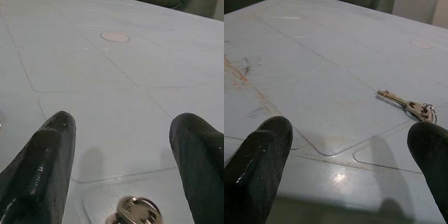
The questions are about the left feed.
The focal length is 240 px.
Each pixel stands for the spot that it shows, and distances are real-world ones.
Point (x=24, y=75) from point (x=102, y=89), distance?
8 centimetres
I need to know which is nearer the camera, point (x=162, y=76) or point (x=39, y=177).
point (x=39, y=177)
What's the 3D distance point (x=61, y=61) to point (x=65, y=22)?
16 centimetres
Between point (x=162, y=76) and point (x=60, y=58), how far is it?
12 centimetres
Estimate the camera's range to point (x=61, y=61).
26 centimetres
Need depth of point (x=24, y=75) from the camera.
22 centimetres
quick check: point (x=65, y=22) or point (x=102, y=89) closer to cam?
point (x=102, y=89)
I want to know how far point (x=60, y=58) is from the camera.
26 centimetres
